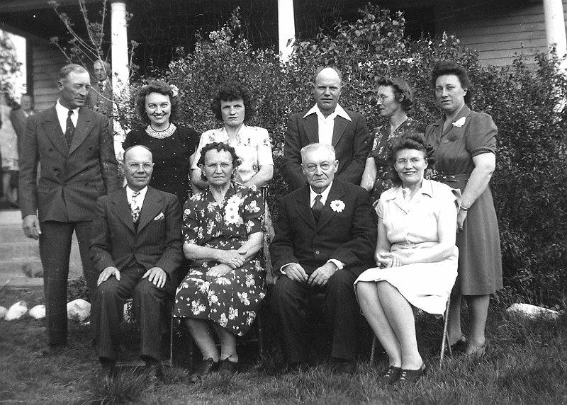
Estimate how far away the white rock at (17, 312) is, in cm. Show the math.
Edge pixels: (4, 319), (26, 303)
Real size ≈ 21.4 cm
Size in the image = √((26 − 4)² + (319 − 303)²) = 27 px
Focal length ≈ 610 px
Distance from the camera = focal length × real size / size in the image = 610 × 21.4 / 27 = 483.5 cm
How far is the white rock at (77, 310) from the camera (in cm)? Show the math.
Edge pixels: (66, 310), (90, 310)
Real size ≈ 22.0 cm
Size in the image = 90 − 66 = 24 px
Distance from the camera = focal length × real size / size in the image = 610 × 22.0 / 24 = 559.2 cm
